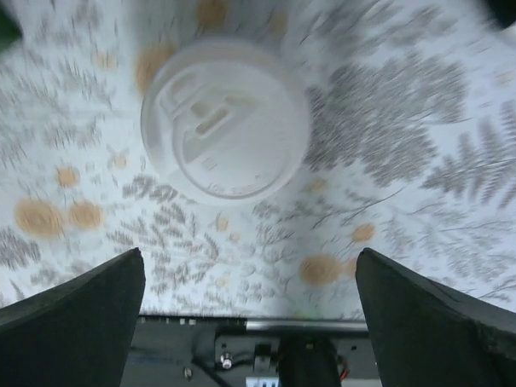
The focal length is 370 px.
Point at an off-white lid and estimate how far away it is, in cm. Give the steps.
Pixel: (226, 112)
Opposite edges: (141, 122), (310, 122)
Size in the image = 310 − 141 = 169 px
Actual size ≈ 8.5 cm
Distance from the camera = focal length × actual size / size in the image = 370 × 8.5 / 169 = 18.6 cm
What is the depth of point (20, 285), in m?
0.359
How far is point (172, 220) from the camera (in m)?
0.326
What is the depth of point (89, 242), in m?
0.336
